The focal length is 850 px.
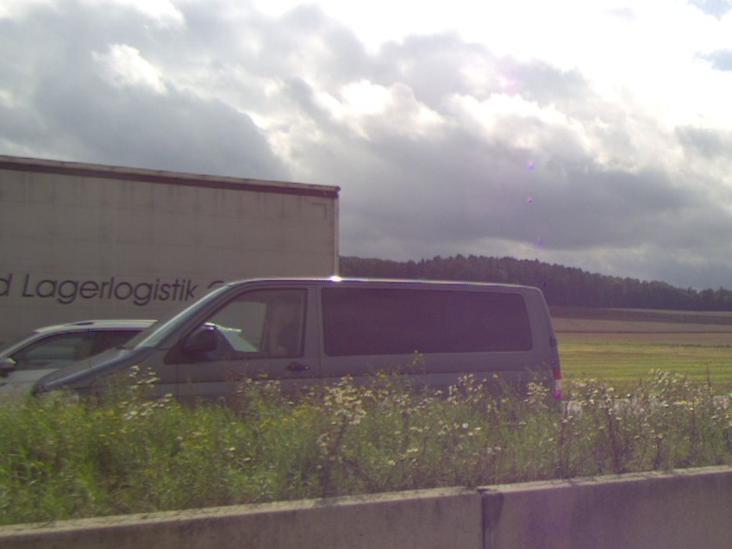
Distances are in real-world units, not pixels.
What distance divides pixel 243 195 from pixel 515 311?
276 inches

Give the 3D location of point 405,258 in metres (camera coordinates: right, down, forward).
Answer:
(0.74, -0.29, 15.39)

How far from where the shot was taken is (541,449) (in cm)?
378

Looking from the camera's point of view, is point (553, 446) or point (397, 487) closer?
point (397, 487)

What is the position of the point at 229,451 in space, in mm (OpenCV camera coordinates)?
(-600, 776, 4045)

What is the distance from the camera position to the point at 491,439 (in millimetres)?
3922

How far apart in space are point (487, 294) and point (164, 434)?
16.5 feet

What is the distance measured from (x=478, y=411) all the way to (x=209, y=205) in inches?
406

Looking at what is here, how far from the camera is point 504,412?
18.4 feet

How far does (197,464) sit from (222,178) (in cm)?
1138

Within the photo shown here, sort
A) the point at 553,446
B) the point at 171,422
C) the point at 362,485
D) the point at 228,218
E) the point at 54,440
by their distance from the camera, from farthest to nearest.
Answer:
the point at 228,218 → the point at 171,422 → the point at 54,440 → the point at 553,446 → the point at 362,485

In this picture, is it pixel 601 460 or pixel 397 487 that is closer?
pixel 397 487

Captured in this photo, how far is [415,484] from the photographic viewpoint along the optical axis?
3.41 metres

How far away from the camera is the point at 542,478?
3378mm

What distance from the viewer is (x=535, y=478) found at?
134 inches

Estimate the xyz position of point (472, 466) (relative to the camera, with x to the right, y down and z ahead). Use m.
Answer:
(0.42, 0.73, 3.31)

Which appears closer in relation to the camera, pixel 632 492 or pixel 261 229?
pixel 632 492

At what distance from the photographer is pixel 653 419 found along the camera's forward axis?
15.1ft

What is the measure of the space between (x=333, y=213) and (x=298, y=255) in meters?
0.93

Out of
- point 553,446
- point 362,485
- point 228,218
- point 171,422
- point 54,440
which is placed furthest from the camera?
point 228,218

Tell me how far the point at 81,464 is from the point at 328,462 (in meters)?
0.93

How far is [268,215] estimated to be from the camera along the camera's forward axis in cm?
1469

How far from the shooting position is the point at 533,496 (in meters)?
3.28
